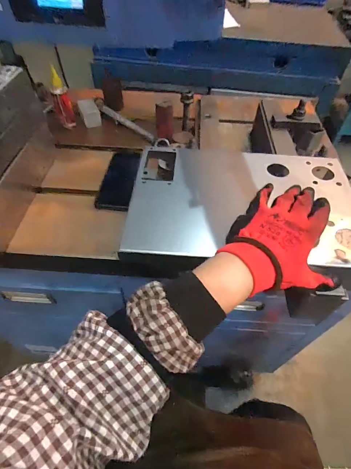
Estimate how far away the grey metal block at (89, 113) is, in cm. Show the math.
Opposite edges: (84, 99), (95, 127)
Actual size ≈ 7.9 cm
Size in the image = √((95 - 84)² + (127 - 99)²) = 30 px
Focal length ≈ 270 px
Distance = focal length · actual size / size in the image = 270 · 7.9 / 30 = 71.1 cm
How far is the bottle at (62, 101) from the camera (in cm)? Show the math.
Opposite edges: (50, 65), (71, 128)
Actual size ≈ 16.3 cm
Size in the image = √((71 - 50)² + (128 - 65)²) = 66 px
Distance = focal length · actual size / size in the image = 270 · 16.3 / 66 = 66.7 cm
